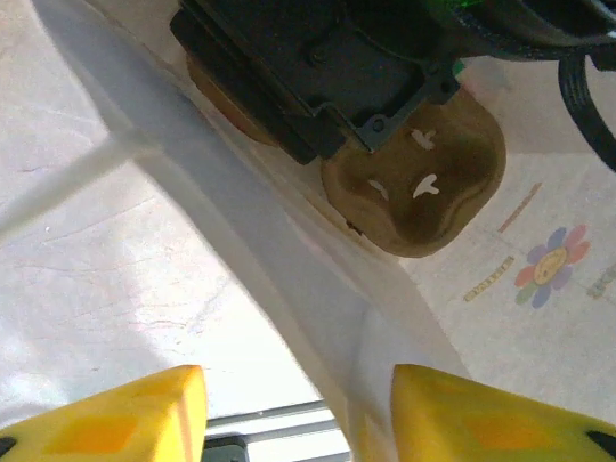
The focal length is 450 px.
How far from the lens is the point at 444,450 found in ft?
0.210

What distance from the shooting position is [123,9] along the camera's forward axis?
0.308 m

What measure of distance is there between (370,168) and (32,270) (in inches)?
10.18

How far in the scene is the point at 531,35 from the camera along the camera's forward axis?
7.1cm

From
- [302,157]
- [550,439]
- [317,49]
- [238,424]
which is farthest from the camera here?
[238,424]

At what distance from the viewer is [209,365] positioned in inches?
13.65

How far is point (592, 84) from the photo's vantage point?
346 mm

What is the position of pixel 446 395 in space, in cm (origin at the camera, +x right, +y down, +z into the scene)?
(2.3, 2.8, 7.7)

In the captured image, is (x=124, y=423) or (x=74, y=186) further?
(x=74, y=186)

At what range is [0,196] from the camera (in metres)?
0.318

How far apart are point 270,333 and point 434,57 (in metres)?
0.275

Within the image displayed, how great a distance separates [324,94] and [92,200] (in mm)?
268

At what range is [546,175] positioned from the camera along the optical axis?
340mm

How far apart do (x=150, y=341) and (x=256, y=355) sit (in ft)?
0.269

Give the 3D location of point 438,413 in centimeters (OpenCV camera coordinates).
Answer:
(2.0, 2.8, 7.1)

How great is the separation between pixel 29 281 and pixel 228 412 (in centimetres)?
18.2

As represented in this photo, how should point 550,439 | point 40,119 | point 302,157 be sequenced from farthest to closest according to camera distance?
point 40,119 → point 302,157 → point 550,439

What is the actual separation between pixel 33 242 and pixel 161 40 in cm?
17.6

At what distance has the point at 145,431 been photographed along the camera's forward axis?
65mm

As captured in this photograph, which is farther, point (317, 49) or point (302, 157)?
point (302, 157)

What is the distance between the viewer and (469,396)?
0.076m

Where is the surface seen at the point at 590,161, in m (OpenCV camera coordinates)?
(0.212, -0.052, 0.340)

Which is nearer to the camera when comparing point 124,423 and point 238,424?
point 124,423
